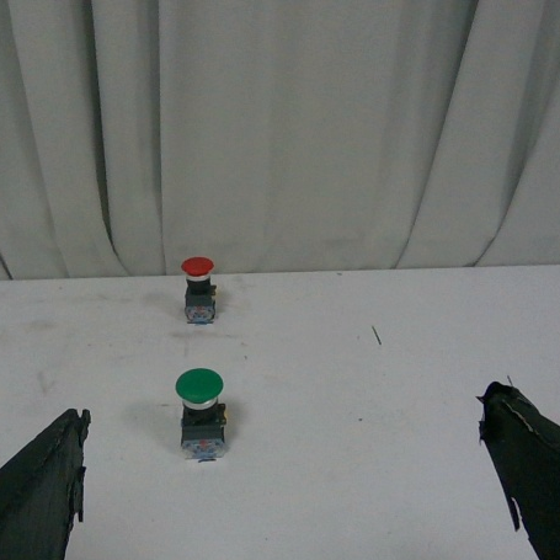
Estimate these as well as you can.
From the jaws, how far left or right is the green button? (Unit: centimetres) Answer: For the fingers to line up with the green button, the hand should shift 3.1 centimetres to the left.
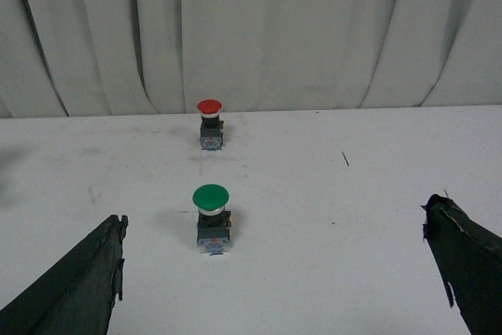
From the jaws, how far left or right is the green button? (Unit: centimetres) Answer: For the fingers to line up with the green button, the hand should shift 3.1 centimetres to the left.
